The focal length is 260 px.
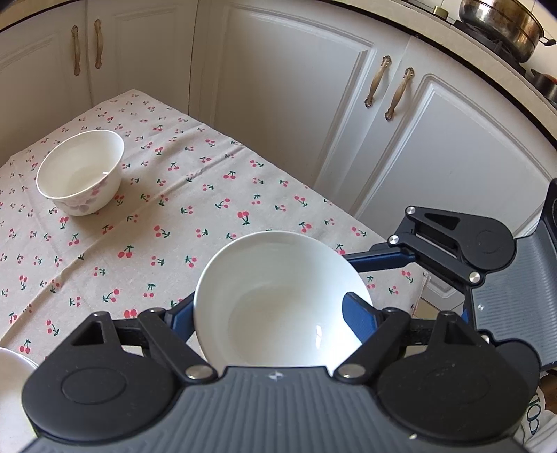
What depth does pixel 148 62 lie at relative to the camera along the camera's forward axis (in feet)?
1.916

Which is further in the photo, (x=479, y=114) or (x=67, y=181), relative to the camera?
(x=479, y=114)

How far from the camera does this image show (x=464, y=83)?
36.0 centimetres

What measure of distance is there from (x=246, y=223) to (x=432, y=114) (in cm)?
48.5

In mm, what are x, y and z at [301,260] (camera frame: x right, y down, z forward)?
(17, 17, 171)

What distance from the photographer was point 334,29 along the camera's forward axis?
1.476ft

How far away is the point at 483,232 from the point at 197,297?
17.6 centimetres

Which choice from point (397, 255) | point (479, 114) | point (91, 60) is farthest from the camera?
point (91, 60)

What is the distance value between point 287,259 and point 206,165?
0.640 ft

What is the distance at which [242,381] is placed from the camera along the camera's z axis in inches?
2.20

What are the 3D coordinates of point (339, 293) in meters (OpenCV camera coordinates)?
(0.042, 0.039, 0.166)

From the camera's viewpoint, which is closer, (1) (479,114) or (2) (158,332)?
(2) (158,332)

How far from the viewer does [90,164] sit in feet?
0.820

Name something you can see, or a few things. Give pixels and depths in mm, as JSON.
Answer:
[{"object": "cherry tablecloth", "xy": [173, 216], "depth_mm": 256}, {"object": "white bowl", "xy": [282, 303], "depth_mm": 168}, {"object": "cabinet doors", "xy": [288, 87], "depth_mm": 626}]

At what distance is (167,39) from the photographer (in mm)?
573

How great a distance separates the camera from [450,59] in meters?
0.345

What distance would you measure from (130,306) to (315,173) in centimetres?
66.7

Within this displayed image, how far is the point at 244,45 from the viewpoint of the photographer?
0.597 metres
